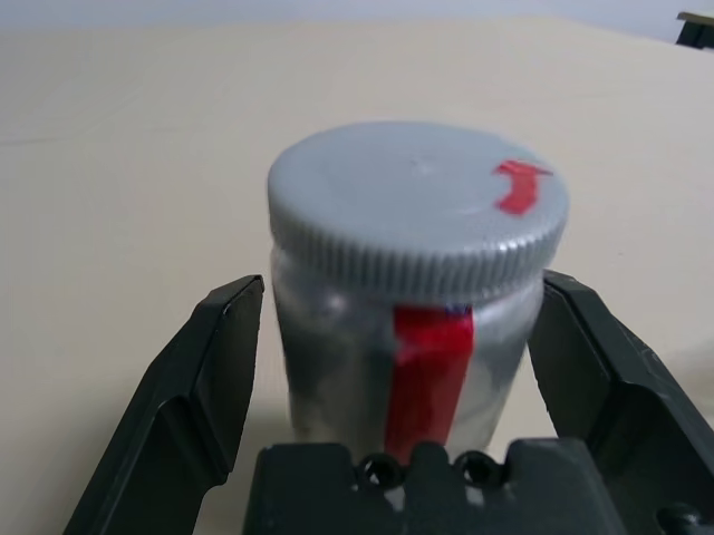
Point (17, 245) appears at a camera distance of 0.22 metres.
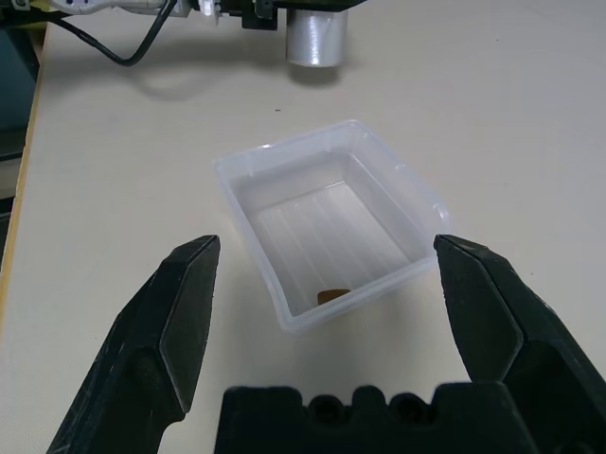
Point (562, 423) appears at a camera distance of 0.07 metres.
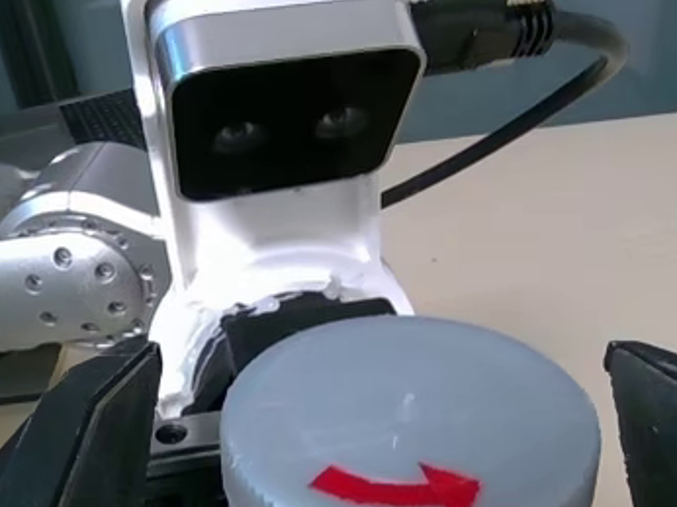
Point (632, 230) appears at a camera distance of 0.50 metres.
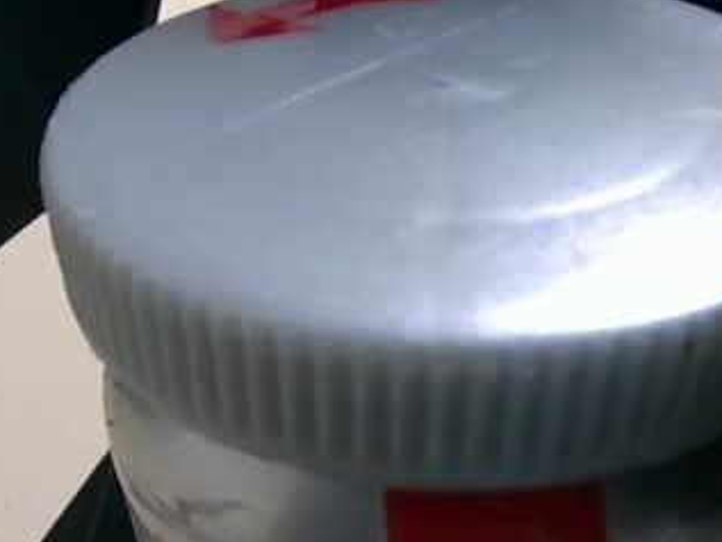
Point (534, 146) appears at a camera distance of 0.07 metres.
